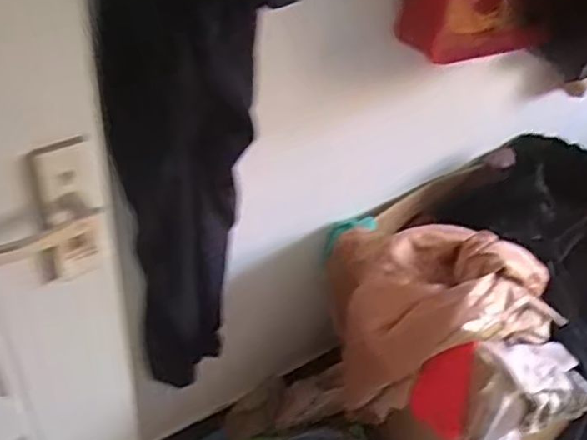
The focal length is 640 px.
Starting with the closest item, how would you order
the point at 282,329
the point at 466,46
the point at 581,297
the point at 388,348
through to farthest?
the point at 466,46
the point at 388,348
the point at 581,297
the point at 282,329

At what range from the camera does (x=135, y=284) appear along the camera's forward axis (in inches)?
40.88

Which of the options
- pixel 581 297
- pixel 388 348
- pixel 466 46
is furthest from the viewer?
pixel 581 297

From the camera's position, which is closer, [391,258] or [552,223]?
[391,258]

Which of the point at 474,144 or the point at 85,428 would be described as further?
the point at 474,144

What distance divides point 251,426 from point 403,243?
2.000 ft

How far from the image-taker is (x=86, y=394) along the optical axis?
0.982 m

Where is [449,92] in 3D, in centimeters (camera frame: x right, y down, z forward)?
(30.1, -24.4, 119.8)

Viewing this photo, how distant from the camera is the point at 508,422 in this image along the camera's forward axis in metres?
1.185

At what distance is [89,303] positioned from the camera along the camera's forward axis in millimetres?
924

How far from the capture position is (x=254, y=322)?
55.93 inches

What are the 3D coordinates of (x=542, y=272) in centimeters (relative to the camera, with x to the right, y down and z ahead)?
(49.3, 10.3, 125.8)

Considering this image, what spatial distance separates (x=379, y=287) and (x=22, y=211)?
64.9 cm

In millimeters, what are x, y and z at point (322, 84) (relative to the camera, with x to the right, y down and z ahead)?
(50, -229, 1063)

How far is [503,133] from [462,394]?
1.944ft

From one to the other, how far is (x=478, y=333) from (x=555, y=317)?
221 mm

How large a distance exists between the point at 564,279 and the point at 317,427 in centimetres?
62.0

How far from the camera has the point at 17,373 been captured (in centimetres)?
90.5

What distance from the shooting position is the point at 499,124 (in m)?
1.346

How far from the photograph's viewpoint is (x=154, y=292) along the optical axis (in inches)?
42.70

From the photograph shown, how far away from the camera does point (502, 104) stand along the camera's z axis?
1281mm

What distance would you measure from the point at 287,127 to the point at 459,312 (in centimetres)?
43.4

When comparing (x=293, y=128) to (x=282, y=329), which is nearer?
(x=293, y=128)
